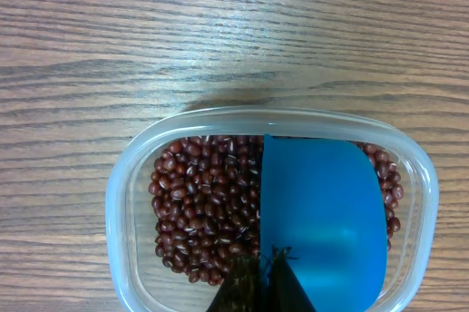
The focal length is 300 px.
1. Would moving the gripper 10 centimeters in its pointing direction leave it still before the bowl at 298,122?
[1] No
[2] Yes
1
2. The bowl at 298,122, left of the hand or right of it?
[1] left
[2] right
2
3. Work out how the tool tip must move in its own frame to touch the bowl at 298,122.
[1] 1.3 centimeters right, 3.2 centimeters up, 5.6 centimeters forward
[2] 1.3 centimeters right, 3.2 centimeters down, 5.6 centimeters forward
1
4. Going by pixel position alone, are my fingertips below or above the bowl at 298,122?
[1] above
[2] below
2
